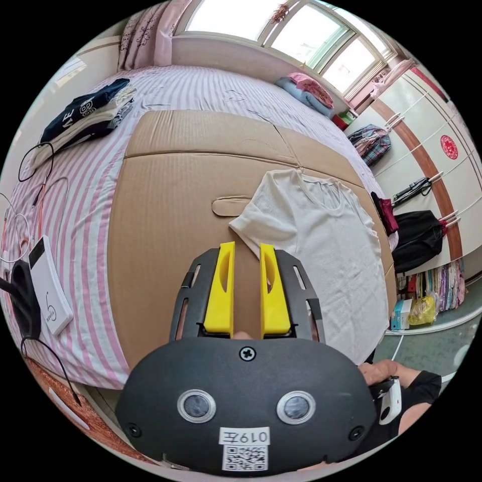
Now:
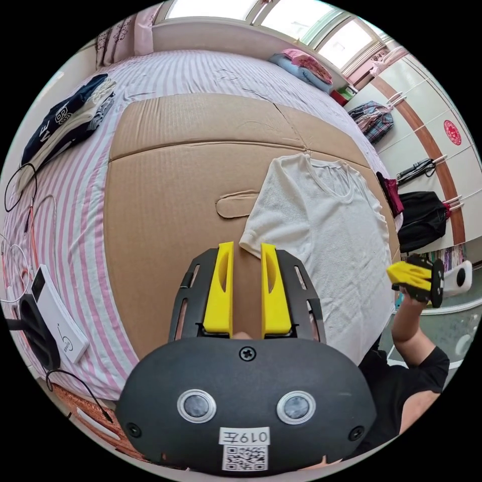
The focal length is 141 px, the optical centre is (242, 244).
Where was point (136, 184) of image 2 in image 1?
[146, 180]
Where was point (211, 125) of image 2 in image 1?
[216, 139]
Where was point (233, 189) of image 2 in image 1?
[228, 193]
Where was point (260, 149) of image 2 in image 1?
[256, 163]
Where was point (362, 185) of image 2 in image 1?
[353, 202]
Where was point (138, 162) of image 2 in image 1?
[150, 162]
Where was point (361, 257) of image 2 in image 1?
[350, 267]
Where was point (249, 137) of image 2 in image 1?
[248, 153]
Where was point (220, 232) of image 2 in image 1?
[213, 227]
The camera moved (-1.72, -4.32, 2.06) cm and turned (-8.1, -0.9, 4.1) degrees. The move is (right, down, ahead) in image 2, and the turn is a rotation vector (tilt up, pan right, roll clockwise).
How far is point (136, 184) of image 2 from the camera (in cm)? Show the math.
Same point in image 1: (146, 180)
Lens distortion: too large to triangulate
Depth by eye ~ 19.1 cm
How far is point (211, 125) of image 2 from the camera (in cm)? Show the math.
Same point in image 1: (216, 139)
Lens distortion: too large to triangulate
Depth by eye ~ 25.9 cm
